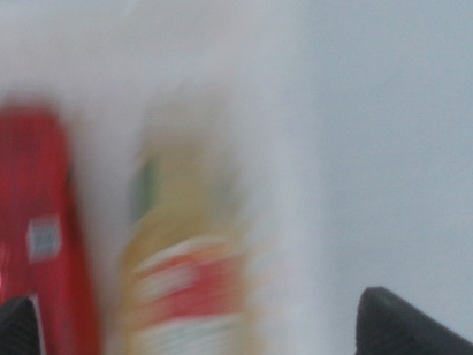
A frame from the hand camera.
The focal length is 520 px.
Query: Turning the picture 90 degrees clockwise into portrait, which half would hold the red can @ 36,262, the top or bottom?
Result: top
Query: Would it be wrong to say the red can @ 36,262 is in the right half of the picture?
Result: yes
